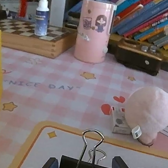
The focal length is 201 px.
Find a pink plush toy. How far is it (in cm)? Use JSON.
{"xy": [150, 113], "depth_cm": 27.2}
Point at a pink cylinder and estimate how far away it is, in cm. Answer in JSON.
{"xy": [95, 30], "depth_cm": 46.0}
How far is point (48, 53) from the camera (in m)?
0.495
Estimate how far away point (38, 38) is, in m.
0.482
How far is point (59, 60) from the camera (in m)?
0.497
